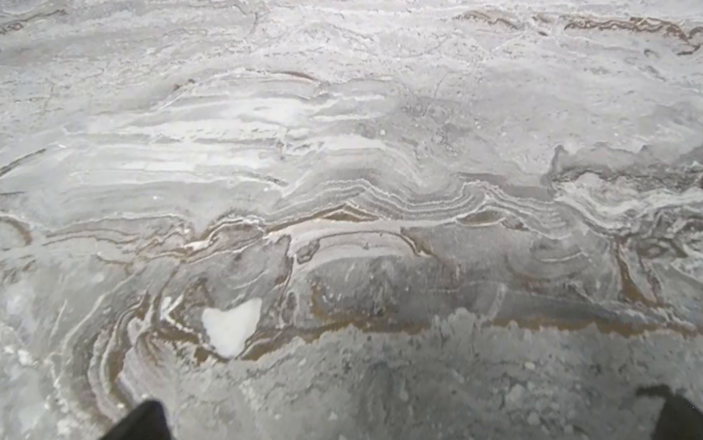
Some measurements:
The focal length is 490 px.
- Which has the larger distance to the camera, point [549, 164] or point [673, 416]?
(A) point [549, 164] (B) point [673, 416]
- (A) point [549, 164]
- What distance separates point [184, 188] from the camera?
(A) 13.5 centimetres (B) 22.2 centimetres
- (B) 22.2 centimetres
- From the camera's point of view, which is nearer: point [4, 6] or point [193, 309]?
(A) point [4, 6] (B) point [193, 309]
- (B) point [193, 309]
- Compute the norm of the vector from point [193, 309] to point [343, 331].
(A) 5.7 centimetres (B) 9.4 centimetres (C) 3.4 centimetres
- (A) 5.7 centimetres
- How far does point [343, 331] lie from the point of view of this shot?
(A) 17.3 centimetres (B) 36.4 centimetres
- (A) 17.3 centimetres
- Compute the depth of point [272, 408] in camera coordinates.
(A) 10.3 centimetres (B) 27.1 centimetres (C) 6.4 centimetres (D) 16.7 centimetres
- (D) 16.7 centimetres
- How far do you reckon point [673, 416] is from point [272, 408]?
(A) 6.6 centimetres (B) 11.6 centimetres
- (B) 11.6 centimetres
